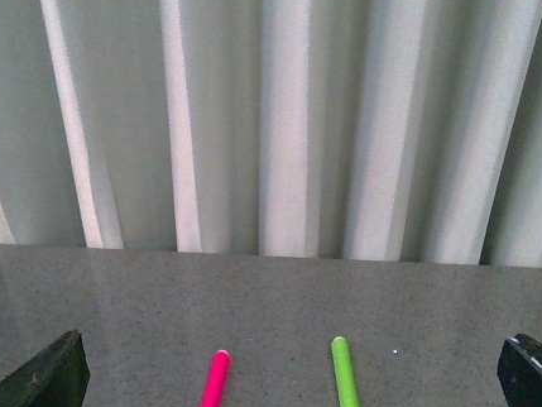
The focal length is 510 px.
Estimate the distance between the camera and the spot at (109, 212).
The spot at (109, 212) sits about 25in away.
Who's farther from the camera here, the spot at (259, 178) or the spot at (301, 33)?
The spot at (259, 178) is further away.
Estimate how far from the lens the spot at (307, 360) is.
Approximately 19in.
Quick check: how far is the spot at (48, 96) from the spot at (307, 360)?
The distance is about 17in.
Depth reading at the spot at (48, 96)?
About 24in.
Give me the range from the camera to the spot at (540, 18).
I'd say 20in.
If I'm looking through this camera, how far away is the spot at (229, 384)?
17in from the camera.
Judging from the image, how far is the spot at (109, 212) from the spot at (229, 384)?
Looks like 12in.
